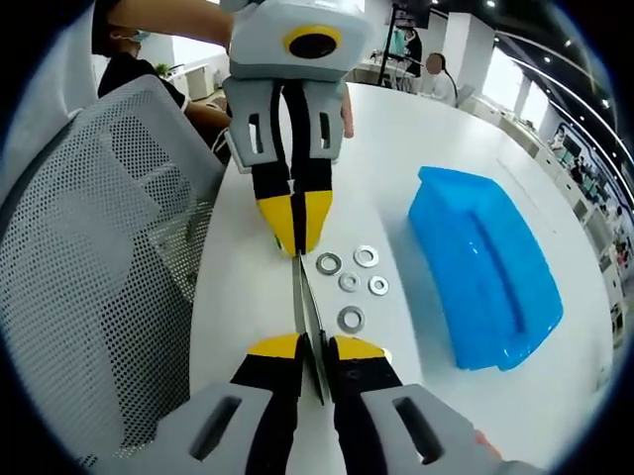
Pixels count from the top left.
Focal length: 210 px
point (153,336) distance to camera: 12 cm
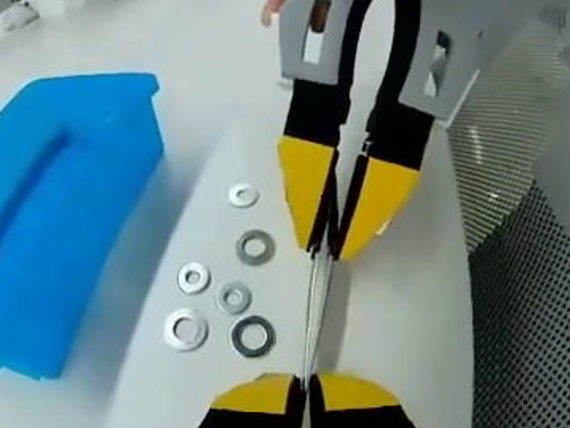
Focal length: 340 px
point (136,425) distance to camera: 11 cm
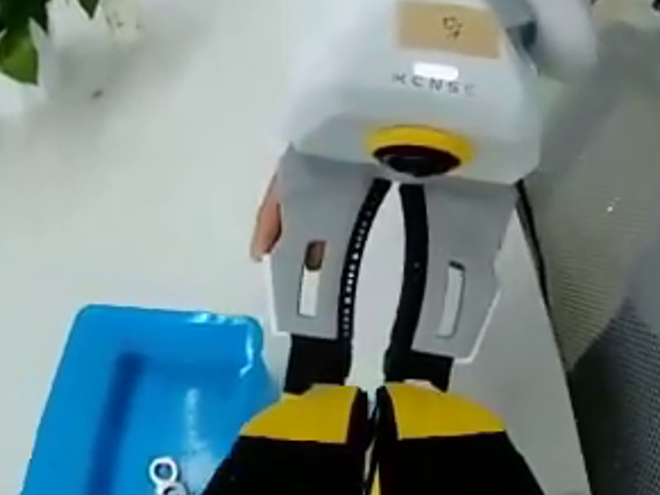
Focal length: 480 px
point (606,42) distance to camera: 29 cm
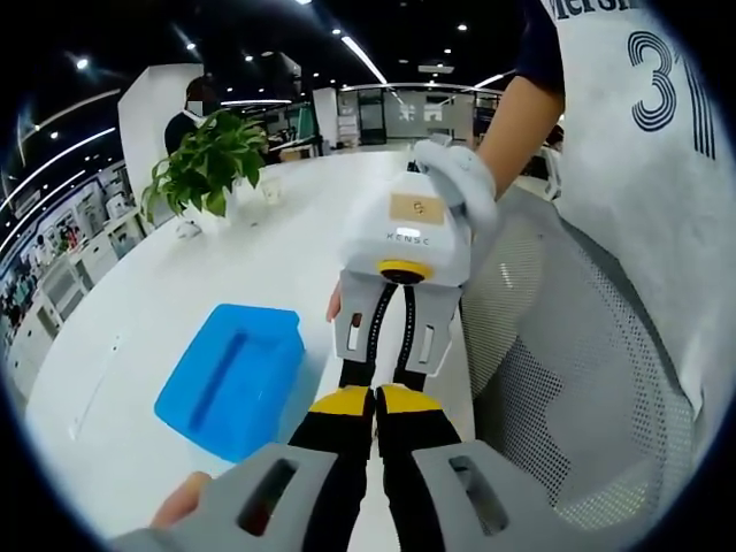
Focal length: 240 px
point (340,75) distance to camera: 431 cm
